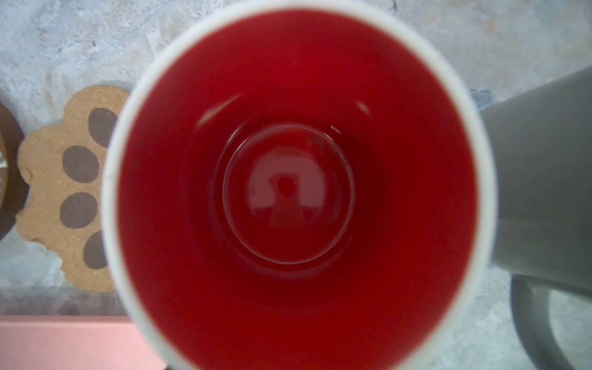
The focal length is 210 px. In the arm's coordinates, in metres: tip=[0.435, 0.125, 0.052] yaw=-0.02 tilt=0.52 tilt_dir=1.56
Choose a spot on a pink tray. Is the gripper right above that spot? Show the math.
Pink tray: pixel (42, 342)
Where the gripper would land: (284, 274)
Offset right in the picture ≈ -0.153 m
Offset up in the picture ≈ -0.042 m
Picture right, in the arm's axes = (cos(yaw), sin(yaw)) = (cos(-0.02), sin(-0.02)) = (1.000, -0.020)
Picture up, in the arm's axes = (-sin(yaw), cos(yaw)) = (0.020, 1.000)
Move = offset right × picture right + offset up × picture up = -0.153 × (1.000, -0.020) + (-0.042) × (0.020, 1.000) = (-0.154, -0.039) m
New position = tip + move = (0.435, 0.125) + (-0.154, -0.039) = (0.281, 0.086) m
Distance to move = √((-0.154)² + (-0.039)²) = 0.159 m
Lined up (within 0.02 m)? 0.159 ≥ 0.02, so no
